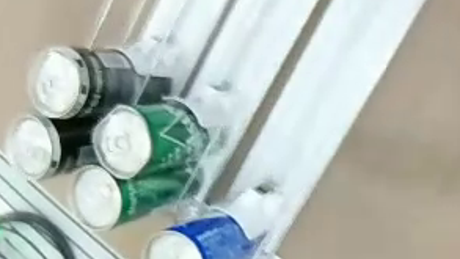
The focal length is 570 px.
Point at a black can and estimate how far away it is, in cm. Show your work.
Pixel: (44, 148)
Opposite edges: (50, 120), (50, 176)
Span in pixels = 176 - 120 = 56 px
Physical span ≈ 4.5 cm
Depth = focal length · physical span / span in pixels = 570 · 4.5 / 56 = 45.8 cm
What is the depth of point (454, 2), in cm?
42.7
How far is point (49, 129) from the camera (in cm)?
43.4
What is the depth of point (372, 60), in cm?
45.8
